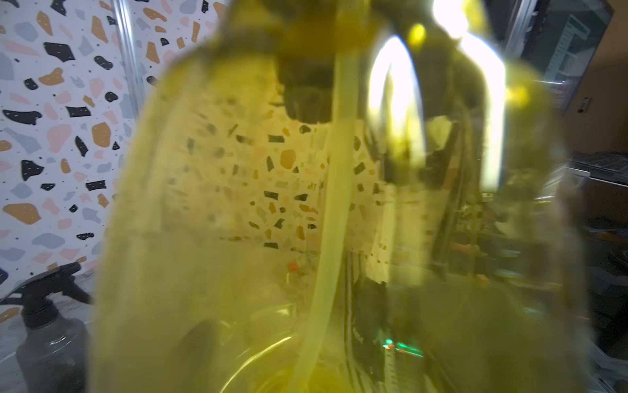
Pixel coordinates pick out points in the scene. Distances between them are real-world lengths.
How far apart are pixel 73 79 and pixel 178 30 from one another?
283 mm

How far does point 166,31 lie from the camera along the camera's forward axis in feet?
2.037

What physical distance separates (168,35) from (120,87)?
0.203 m

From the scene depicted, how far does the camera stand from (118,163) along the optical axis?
0.681 m

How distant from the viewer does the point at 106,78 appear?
1.993 feet

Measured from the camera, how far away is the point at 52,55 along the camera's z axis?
1.634 feet

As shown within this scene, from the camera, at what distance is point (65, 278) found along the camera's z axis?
11.97 inches

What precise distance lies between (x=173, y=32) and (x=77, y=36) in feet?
0.693

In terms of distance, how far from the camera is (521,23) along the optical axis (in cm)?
46.2

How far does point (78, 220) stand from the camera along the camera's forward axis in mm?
592

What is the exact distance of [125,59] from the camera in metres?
0.637

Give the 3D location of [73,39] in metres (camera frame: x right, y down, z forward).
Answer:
(-0.571, -0.375, 0.528)

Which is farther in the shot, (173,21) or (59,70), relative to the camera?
(173,21)

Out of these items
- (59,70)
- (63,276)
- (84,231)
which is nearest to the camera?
(63,276)

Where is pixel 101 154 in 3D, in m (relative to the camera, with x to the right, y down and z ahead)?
(-0.599, -0.139, 0.627)

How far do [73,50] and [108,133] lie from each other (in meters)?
0.190

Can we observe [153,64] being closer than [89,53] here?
No

